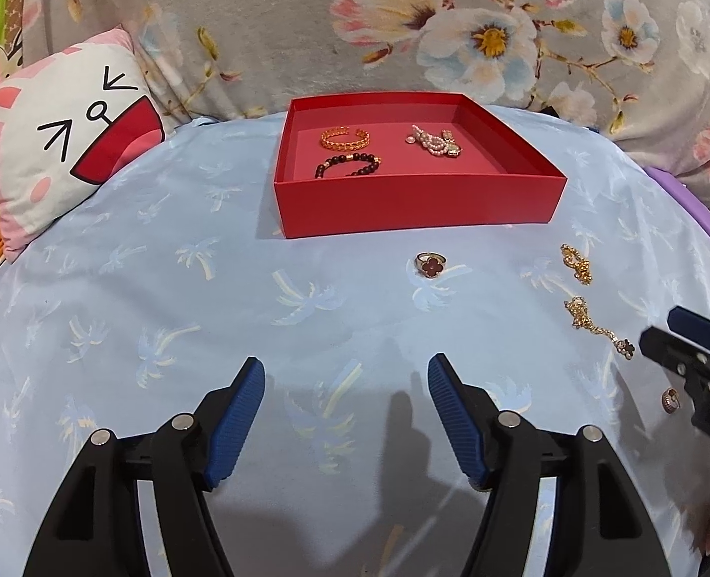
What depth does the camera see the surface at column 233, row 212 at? 10.0 inches
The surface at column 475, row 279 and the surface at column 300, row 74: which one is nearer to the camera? The surface at column 475, row 279
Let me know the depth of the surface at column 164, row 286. 7.5 inches
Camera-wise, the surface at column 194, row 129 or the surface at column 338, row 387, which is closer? The surface at column 338, row 387
